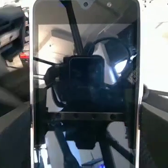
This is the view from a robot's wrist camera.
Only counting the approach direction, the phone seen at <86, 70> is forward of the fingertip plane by 1.4 cm.
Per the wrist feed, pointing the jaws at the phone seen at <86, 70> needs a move up.
